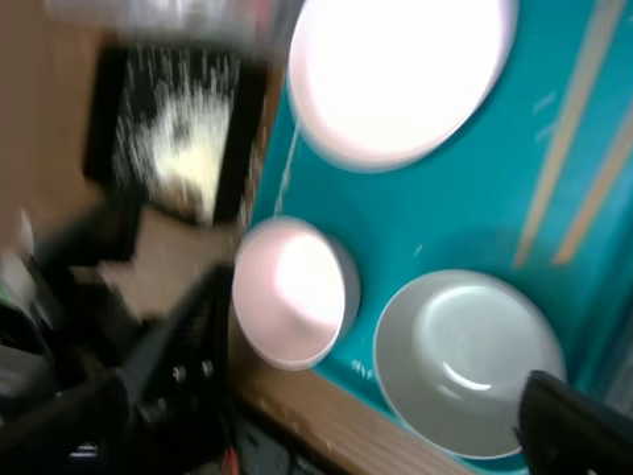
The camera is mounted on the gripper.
Question: What's the camera's distance to the spot at x=394, y=31 in m?
Answer: 0.337 m

Question: How far does the spot at x=207, y=263 lie from the point of view of this shot in m?
Answer: 0.482 m

Question: I'd like the distance from the camera to the spot at x=260, y=156. (in m)
Answer: 0.429 m

Question: Find the depth of the spot at x=32, y=185. (in m)
Answer: 0.754 m

